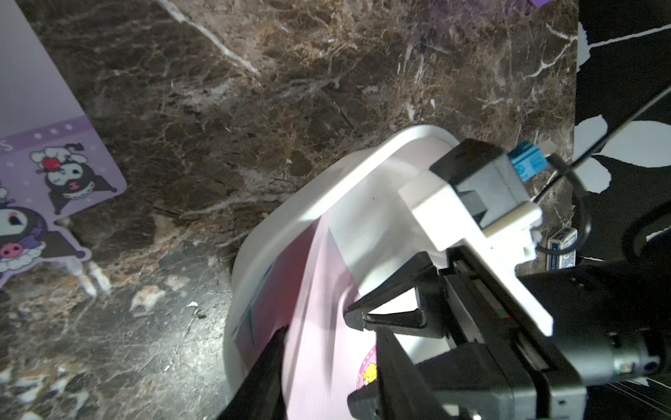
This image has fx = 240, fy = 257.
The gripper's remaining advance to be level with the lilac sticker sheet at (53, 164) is 3.6 cm.
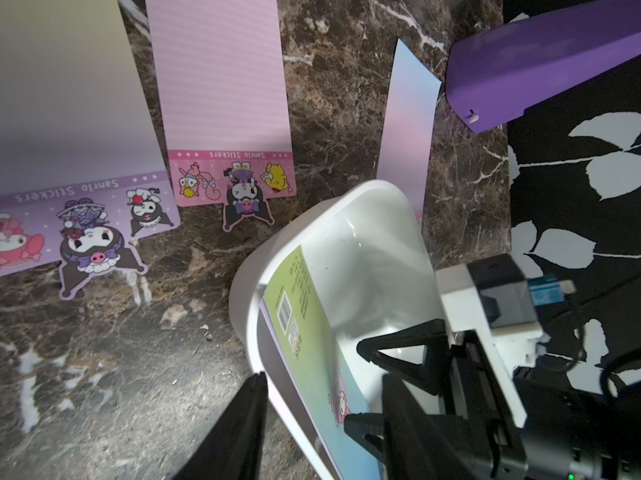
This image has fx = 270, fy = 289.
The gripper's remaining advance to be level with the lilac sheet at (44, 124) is 8.5 cm.
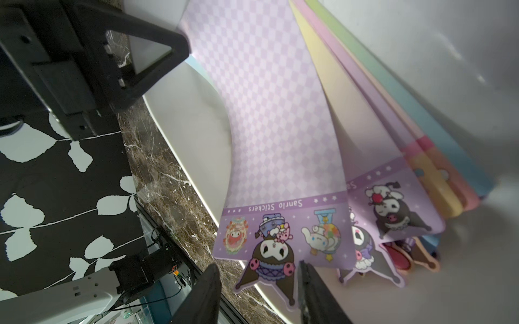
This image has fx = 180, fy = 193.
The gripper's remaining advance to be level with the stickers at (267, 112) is 9.1 cm.
